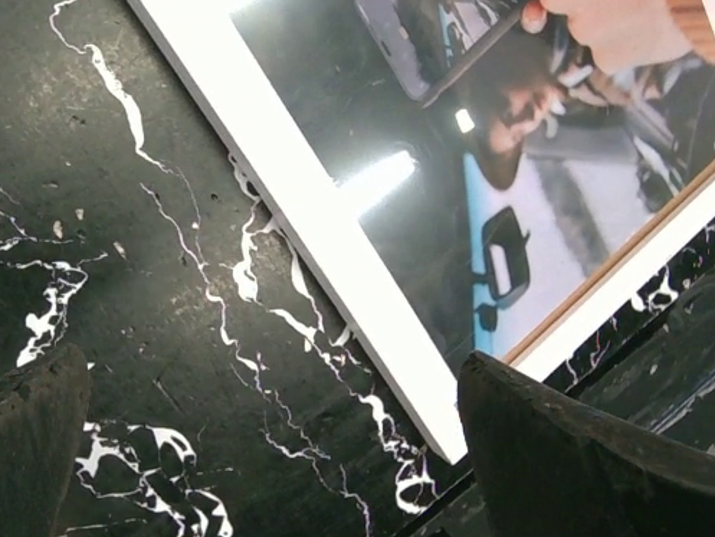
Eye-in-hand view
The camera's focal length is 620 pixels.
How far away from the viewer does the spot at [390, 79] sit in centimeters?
32.1 centimetres.
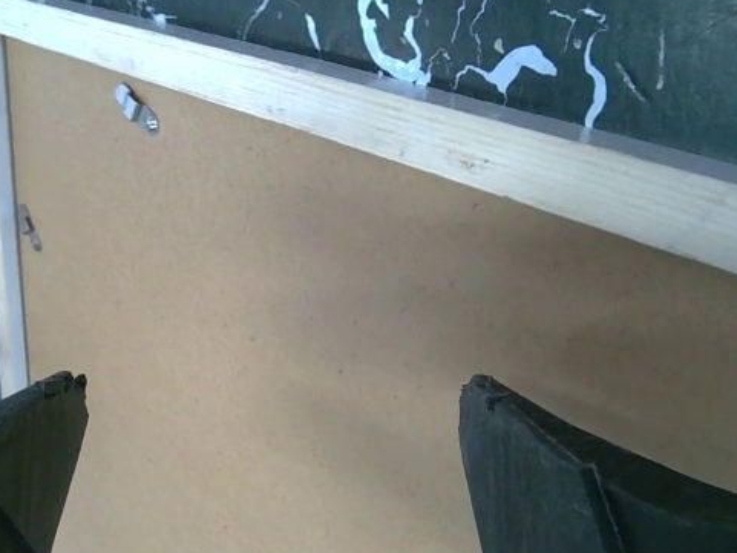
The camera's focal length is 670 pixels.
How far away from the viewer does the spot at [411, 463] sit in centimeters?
20.1 centimetres.
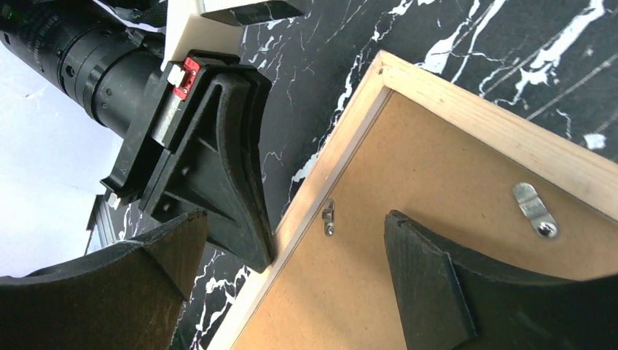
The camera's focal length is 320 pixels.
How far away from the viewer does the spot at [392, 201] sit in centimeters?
16.8 centimetres.
